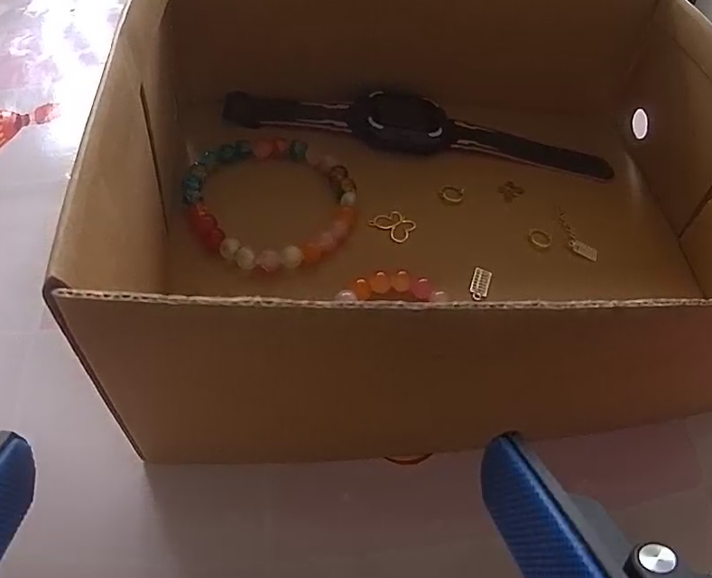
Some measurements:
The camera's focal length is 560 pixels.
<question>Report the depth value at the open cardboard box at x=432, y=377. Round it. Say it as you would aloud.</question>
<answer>fifteen centimetres</answer>
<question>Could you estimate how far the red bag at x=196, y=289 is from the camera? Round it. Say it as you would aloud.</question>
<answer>can't see any red bag</answer>
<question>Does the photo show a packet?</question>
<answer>no</answer>
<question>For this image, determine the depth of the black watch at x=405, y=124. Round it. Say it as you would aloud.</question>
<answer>thirty centimetres</answer>
